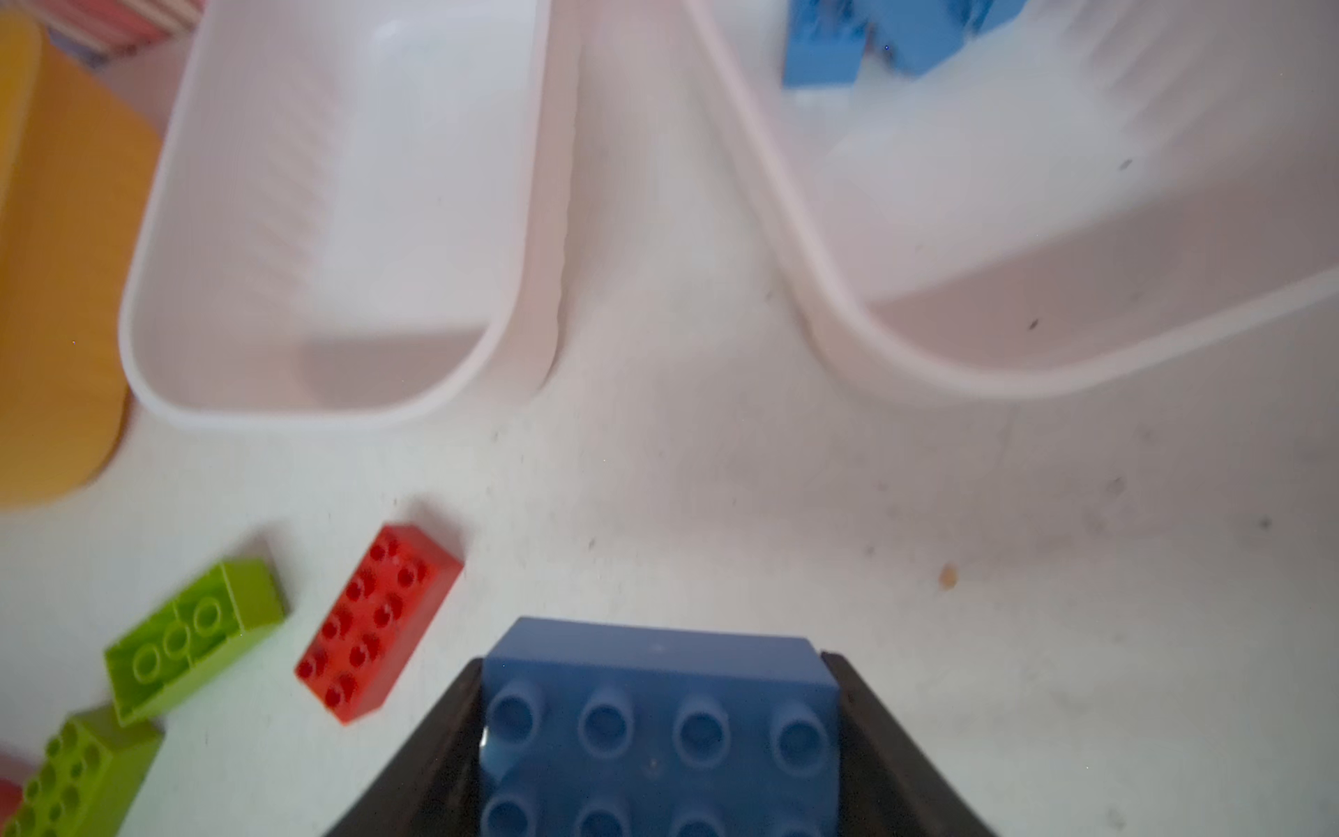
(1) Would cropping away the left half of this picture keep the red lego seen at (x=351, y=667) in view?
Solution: no
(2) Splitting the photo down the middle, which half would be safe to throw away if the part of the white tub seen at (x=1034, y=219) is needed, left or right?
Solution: left
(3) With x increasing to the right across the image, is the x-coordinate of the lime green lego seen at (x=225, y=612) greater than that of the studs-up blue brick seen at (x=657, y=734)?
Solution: no
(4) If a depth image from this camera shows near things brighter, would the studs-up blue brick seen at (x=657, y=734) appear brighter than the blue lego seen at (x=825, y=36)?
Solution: yes
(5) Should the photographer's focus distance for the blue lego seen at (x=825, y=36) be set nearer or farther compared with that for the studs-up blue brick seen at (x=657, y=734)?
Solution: farther
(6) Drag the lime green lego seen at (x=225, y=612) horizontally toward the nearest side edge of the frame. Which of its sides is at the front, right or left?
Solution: left
